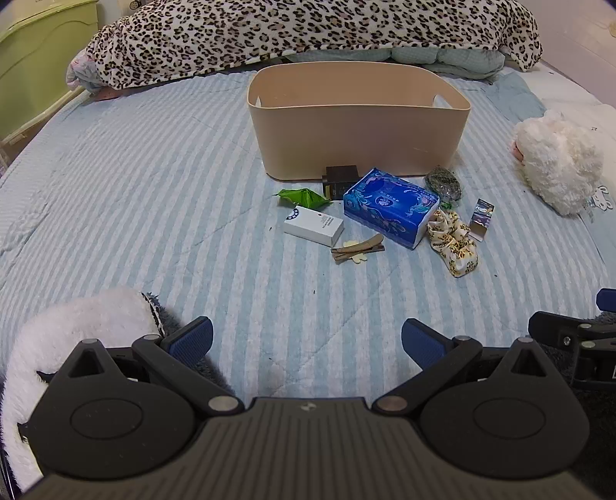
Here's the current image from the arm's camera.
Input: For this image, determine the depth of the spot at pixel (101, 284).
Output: 0.278 meters
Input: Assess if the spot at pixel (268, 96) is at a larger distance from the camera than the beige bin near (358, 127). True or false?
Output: true
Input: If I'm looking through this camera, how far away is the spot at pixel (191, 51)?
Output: 0.605 meters
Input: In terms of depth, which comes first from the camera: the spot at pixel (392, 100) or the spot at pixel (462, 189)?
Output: the spot at pixel (462, 189)
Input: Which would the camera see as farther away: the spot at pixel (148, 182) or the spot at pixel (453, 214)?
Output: the spot at pixel (148, 182)
